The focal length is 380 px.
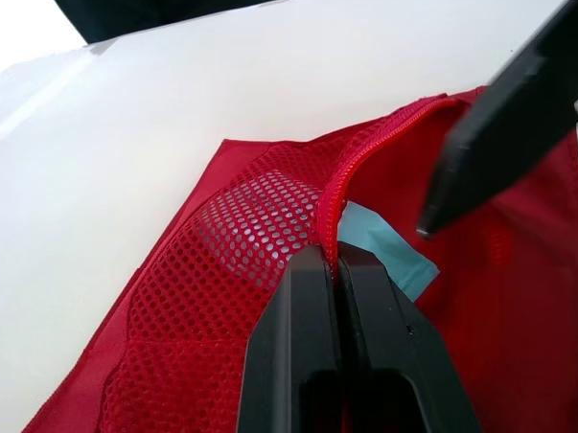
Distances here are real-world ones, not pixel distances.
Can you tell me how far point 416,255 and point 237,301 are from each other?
59 mm

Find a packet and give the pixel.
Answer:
(387,252)

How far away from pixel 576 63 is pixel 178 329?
13.4cm

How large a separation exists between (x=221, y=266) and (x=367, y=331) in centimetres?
7.5

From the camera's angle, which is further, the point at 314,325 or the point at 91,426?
the point at 91,426

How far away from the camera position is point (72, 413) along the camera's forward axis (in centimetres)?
12.3

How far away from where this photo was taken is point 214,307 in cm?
12.2

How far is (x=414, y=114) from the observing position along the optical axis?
115mm

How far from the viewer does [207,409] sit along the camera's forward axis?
0.102m

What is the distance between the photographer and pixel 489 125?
97 millimetres

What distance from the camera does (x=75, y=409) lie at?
12.3 centimetres

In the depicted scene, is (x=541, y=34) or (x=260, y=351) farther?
(x=541, y=34)

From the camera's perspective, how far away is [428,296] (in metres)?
0.122

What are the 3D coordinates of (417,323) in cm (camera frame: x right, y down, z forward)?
(2.2, 1.8, 6.4)

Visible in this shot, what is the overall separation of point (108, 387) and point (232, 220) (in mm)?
66

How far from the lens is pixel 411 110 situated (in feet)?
0.379

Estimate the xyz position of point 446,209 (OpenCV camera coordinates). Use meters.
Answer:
(0.043, -0.002, 0.103)

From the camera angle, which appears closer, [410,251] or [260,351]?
[260,351]
